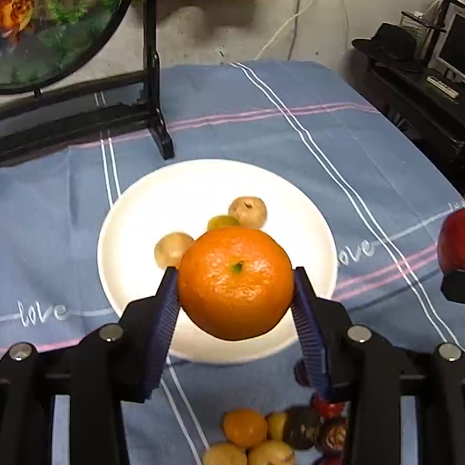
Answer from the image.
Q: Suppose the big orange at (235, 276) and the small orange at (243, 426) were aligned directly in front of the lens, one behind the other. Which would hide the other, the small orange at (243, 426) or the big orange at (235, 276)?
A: the big orange
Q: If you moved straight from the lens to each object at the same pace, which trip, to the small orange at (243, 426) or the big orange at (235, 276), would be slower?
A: the small orange
